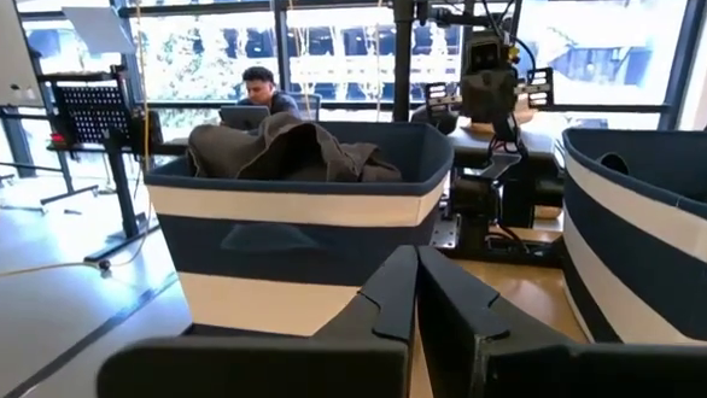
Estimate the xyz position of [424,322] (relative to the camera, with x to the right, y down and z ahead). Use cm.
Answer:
(1.6, 2.7, 8.6)

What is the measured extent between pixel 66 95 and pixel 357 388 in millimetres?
2744

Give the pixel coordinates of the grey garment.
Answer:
(292, 152)

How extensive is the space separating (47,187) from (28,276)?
66.10 inches

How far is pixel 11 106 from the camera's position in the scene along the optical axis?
141.95 inches

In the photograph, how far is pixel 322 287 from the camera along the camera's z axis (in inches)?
14.80

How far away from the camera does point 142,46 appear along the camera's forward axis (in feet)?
11.747

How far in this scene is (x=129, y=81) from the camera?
2177mm

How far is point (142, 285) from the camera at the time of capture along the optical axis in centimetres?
232.8

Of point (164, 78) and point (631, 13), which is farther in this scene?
point (164, 78)

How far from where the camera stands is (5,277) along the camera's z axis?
243.6 centimetres

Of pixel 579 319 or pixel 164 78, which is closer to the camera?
pixel 579 319

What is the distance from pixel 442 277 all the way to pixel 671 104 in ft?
12.868

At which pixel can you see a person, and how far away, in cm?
(259, 86), 295.6 cm

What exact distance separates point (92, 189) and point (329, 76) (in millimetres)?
2451

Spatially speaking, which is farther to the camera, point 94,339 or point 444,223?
point 94,339

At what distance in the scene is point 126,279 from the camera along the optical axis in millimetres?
2393

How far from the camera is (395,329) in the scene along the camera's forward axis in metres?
0.061

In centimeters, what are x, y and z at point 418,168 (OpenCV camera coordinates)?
(10.8, -5.1, 64.7)
